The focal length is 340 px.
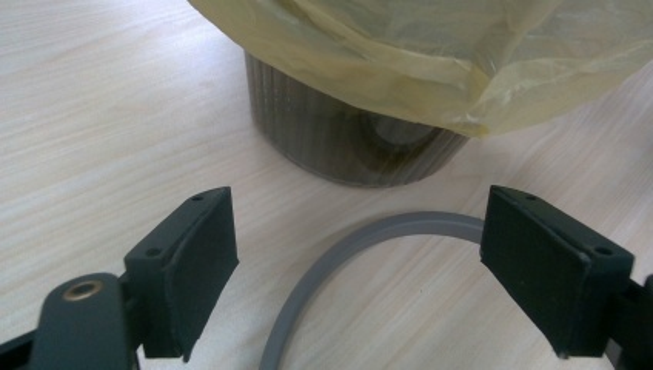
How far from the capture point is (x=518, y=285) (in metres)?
0.084

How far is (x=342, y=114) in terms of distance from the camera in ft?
0.566

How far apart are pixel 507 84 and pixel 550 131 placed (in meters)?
0.211

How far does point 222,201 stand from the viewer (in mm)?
91

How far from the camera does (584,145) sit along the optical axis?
290 millimetres

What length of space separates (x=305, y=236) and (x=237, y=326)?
0.061 m

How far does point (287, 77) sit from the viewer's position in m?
0.166

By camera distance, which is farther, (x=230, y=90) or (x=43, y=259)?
(x=230, y=90)

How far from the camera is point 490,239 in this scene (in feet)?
0.316

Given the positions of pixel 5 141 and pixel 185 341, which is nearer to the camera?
pixel 185 341

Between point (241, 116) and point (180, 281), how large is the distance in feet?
0.620

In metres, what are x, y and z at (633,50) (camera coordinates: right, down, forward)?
(0.120, -0.053, 0.130)

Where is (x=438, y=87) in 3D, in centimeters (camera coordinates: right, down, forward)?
(4.2, -3.7, 12.7)

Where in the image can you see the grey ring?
[362,261]

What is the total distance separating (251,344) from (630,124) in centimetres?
38.9

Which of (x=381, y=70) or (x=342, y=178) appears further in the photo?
(x=342, y=178)

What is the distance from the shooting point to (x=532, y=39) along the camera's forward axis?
0.123m

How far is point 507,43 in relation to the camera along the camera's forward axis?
4.67 inches
